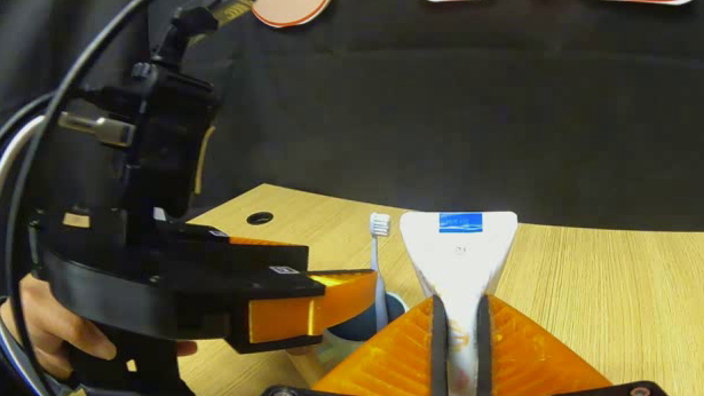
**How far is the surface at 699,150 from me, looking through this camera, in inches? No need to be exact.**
14 in

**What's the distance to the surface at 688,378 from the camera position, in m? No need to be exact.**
0.23 m

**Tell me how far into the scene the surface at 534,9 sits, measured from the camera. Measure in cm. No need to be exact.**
37 cm

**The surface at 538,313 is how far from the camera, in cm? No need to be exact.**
43 cm

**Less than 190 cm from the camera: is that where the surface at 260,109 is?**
yes

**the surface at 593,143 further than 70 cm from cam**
no

